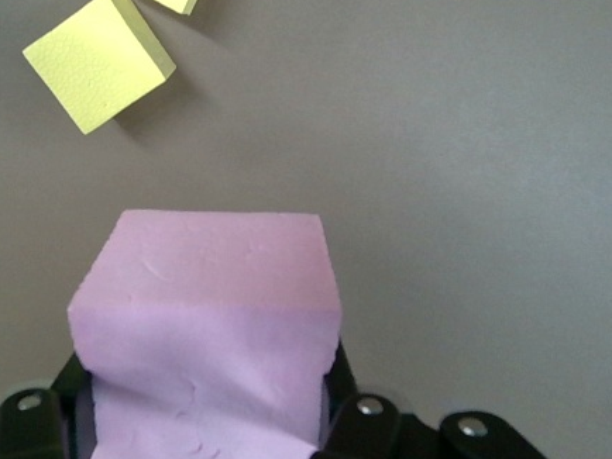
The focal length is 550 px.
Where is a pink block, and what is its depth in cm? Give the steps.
Location: (205, 314)
Edge pixels: (78, 354), (333, 354)
Apparent size = 333 − 78 = 255 px
True size ≈ 5.9 cm
Distance = focal length × true size / apparent size = 550 × 5.9 / 255 = 12.7 cm
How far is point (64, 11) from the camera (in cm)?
36.6
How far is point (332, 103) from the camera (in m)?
0.38
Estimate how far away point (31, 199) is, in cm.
40.0
